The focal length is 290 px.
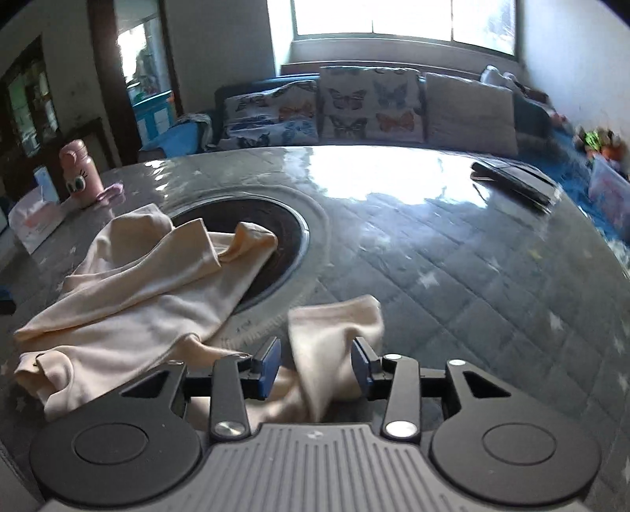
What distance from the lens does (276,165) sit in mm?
500

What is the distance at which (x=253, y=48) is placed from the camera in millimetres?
1537

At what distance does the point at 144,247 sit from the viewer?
1.109 ft

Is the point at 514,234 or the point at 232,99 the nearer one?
the point at 514,234

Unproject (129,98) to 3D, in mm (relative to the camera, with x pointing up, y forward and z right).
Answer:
(1669, 2020, -1776)

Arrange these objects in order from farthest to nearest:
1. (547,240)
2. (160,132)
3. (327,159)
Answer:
(160,132), (327,159), (547,240)

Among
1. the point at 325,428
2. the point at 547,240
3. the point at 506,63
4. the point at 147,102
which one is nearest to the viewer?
the point at 325,428

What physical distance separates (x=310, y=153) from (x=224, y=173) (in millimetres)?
169

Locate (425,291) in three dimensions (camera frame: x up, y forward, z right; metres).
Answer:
(-0.017, 0.256, 0.102)

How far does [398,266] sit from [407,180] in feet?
0.66

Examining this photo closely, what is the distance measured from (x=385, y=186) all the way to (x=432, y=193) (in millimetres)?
70

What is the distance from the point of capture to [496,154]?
1.39 meters

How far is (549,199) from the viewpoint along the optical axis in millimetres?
338

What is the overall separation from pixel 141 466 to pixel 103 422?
1.9 cm

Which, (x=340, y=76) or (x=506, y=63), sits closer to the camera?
(x=340, y=76)

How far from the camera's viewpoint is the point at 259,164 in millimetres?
514

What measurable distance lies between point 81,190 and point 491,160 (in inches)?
33.38

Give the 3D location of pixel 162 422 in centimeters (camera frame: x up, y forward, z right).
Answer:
(-3.4, 5.3, -3.4)

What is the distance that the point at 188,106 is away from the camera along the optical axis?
72.19 inches

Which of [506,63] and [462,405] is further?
[506,63]

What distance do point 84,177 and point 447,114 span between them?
175.8cm

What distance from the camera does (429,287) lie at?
260 millimetres

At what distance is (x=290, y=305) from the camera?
25.8 cm
